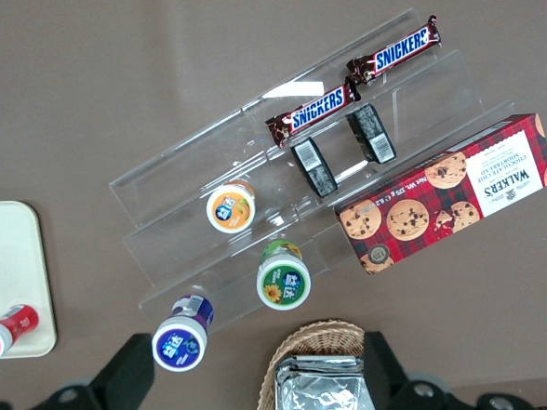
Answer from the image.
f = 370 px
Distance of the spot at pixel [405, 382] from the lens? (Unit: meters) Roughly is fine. Approximately 0.10 m.
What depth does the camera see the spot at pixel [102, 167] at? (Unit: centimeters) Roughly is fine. It's 58 cm away.
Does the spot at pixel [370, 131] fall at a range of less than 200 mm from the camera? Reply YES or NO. NO
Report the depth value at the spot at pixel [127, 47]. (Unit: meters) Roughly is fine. 0.55 m or so.
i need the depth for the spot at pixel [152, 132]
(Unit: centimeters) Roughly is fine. About 57 cm.
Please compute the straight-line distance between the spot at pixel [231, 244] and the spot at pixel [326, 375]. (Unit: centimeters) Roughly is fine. Around 25 cm.
